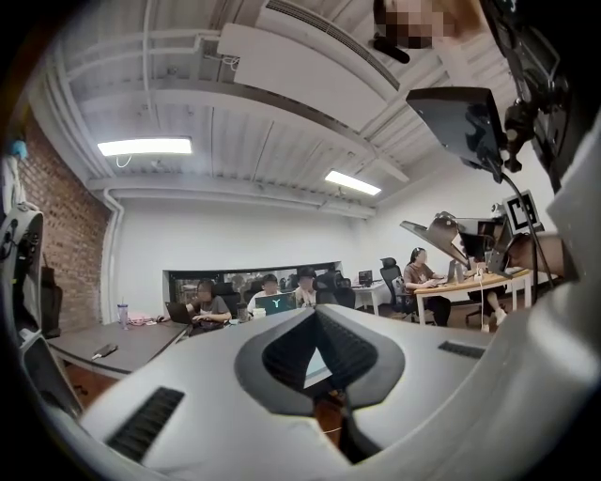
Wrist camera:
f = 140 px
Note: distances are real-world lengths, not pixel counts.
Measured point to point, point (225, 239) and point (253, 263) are 61.4 centimetres apart.
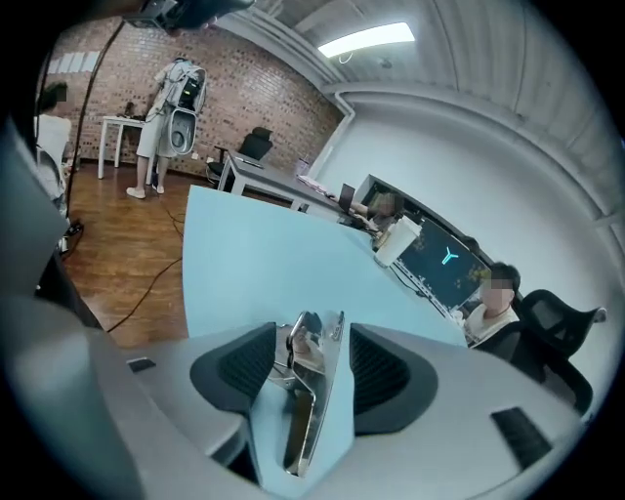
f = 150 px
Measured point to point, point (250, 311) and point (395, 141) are 254.8 centimetres apart.
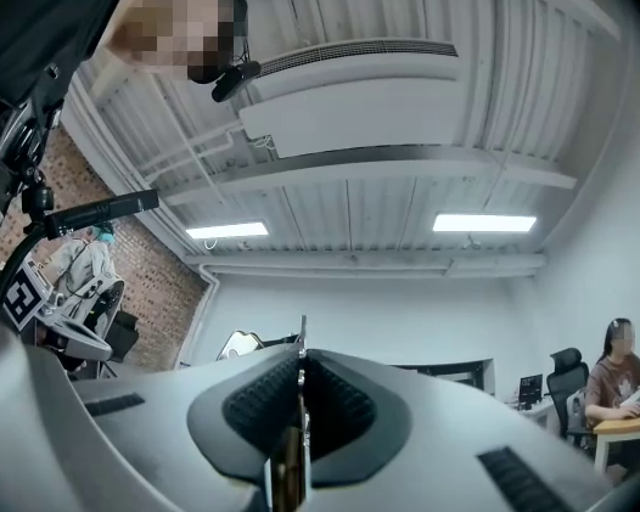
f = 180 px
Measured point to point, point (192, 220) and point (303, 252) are 186.4 centimetres apart.
